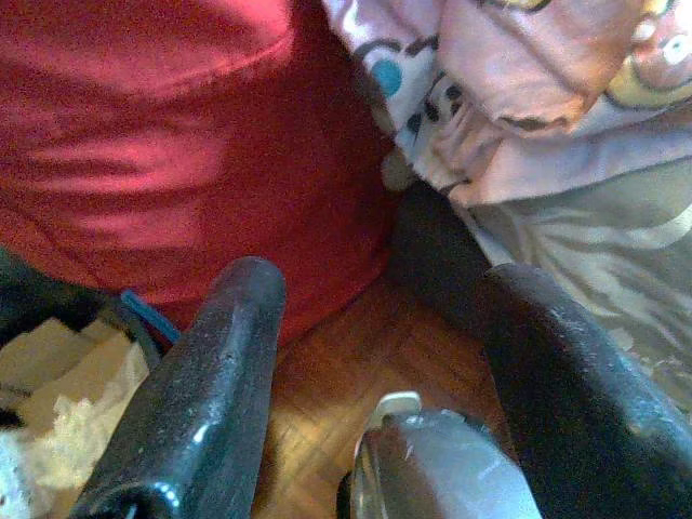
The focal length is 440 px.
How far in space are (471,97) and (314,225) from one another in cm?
24.5

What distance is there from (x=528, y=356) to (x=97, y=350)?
0.504 metres

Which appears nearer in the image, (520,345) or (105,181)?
(520,345)

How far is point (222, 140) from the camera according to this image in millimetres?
337

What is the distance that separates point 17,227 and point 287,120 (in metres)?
0.217

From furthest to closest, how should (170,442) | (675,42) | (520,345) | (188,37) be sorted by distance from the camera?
(188,37) → (675,42) → (520,345) → (170,442)

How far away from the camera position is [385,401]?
1.062ft

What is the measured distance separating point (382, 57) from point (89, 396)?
1.490 feet

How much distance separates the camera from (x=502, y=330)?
91 millimetres

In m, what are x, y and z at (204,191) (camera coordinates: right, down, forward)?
(-0.118, -0.055, 0.363)

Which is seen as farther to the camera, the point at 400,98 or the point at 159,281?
the point at 159,281

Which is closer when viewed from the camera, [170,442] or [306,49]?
[170,442]

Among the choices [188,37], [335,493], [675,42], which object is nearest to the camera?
[675,42]

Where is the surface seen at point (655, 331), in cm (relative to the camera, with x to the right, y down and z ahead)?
(25.7, 6.2, 35.7)

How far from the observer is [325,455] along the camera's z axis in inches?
23.04

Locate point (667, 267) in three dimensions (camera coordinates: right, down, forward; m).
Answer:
(0.231, 0.007, 0.309)

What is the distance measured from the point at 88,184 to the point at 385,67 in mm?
221

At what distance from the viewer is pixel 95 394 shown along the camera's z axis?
471 millimetres

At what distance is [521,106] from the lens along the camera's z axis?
27.2 cm

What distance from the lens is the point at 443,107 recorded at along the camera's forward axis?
1.054ft

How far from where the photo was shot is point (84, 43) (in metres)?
0.219

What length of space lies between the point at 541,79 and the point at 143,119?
25.2 cm

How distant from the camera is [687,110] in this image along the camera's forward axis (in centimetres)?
25.1
